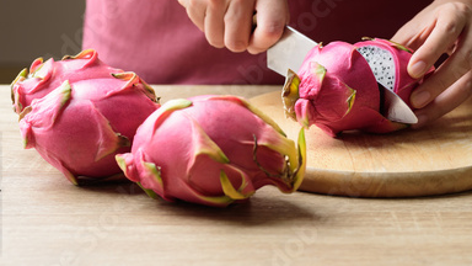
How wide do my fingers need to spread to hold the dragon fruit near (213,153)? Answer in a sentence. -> The dragon fruit near (213,153) is approximately 3.0 in in width.
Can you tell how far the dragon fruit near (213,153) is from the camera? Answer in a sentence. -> Seen from the camera, the dragon fruit near (213,153) lies at a depth of 30.2 in.
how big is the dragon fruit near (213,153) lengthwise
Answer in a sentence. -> Physically, the dragon fruit near (213,153) is about 5.1 in in length.
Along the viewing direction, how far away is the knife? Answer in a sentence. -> Relative to the camera, the knife sits at a depth of 39.1 in.
